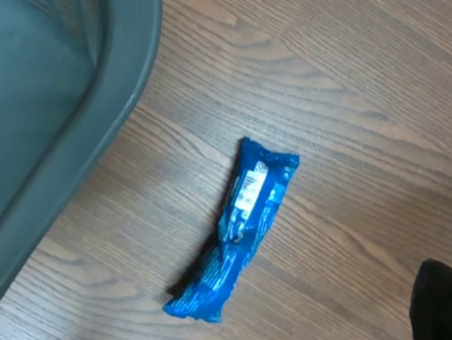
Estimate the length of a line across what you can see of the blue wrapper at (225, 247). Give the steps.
Real size: about 17.8 cm
Opposite edges: (194, 316), (270, 152)
Size in the image = sqrt((270 - 194)^2 + (316 - 152)^2) = 181 px
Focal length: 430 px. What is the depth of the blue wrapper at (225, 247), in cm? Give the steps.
Distance from the camera = focal length * real size / size in the image = 430 * 17.8 / 181 = 42.3 cm
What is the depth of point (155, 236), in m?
0.431
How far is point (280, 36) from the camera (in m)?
0.436
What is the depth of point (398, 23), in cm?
44.5
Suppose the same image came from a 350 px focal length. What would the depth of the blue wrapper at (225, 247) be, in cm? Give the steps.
Distance from the camera = focal length * real size / size in the image = 350 * 17.8 / 181 = 34.4 cm
